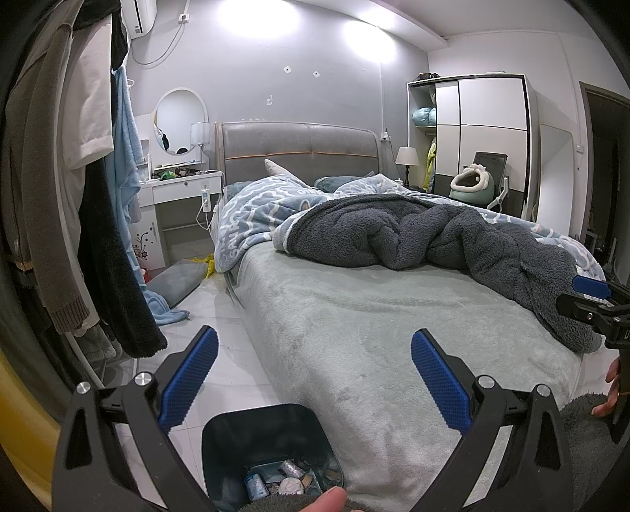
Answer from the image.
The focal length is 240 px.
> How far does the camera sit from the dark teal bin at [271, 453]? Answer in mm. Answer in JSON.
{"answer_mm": 448}
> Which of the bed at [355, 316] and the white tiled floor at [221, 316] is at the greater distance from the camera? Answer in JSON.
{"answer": "white tiled floor"}
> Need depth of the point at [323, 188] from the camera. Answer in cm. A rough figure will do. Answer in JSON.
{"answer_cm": 186}
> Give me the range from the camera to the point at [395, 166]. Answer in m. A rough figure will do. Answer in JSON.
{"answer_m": 2.45}
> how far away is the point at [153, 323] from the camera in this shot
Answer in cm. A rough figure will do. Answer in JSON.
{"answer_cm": 49}
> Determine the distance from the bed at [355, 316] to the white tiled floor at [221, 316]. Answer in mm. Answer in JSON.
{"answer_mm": 908}
